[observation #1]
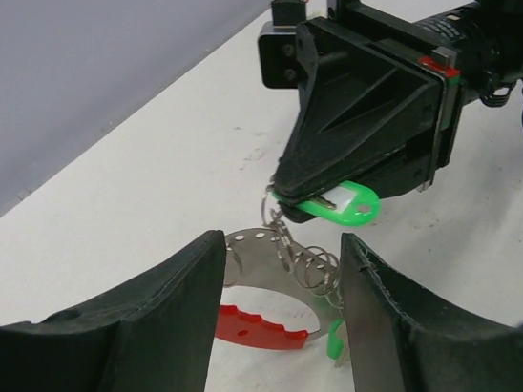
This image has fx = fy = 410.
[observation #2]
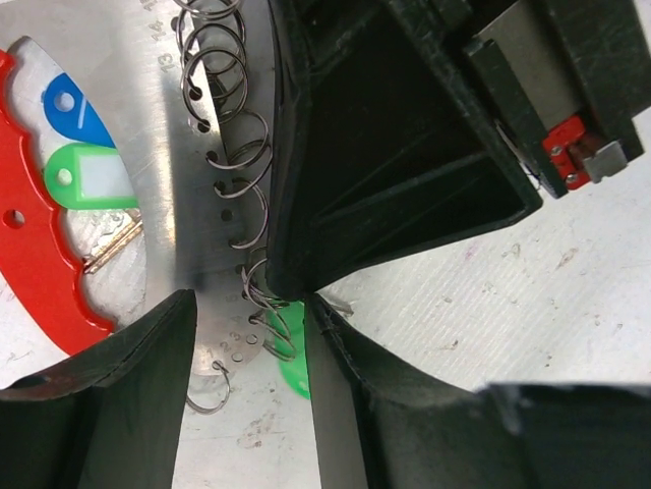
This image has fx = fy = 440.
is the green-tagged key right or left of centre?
left
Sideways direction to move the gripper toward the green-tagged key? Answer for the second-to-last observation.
right
